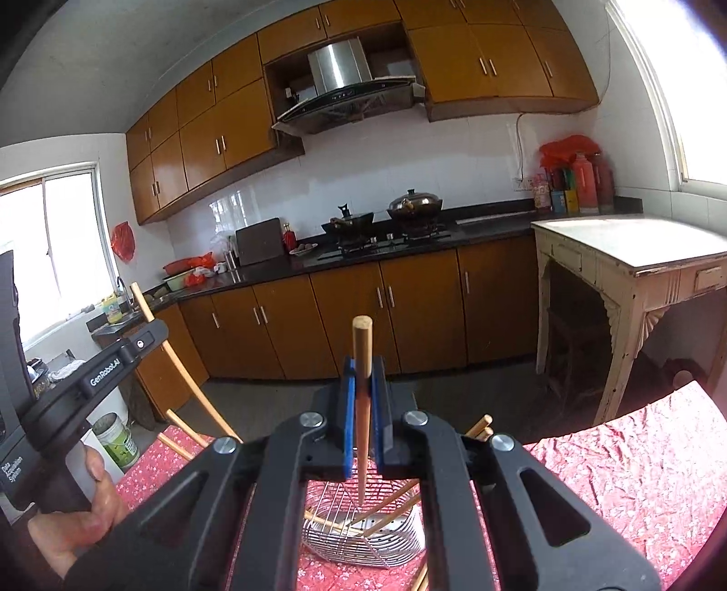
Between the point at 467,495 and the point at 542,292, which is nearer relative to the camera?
the point at 467,495

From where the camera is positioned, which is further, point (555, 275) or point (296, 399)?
point (296, 399)

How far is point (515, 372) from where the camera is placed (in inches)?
52.56

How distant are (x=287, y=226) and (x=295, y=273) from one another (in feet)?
2.220

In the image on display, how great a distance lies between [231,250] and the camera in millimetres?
2092

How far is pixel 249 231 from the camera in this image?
1.992 metres

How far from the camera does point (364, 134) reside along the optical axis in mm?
1649

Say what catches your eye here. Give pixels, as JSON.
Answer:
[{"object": "worn cream side table", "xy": [636, 268]}]

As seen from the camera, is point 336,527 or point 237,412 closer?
point 336,527

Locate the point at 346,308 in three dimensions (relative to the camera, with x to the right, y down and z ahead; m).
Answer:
(-0.082, 0.062, 1.469)

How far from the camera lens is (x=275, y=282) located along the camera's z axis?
1506 mm

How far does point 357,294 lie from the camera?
4.686ft

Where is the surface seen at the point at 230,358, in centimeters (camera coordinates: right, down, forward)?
(-94.8, 44.4, 181.8)

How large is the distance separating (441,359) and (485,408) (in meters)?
0.382

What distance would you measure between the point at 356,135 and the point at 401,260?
995mm

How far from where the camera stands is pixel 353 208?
1.843 m

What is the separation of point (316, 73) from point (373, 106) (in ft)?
1.376

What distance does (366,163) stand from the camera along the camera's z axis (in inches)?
67.60
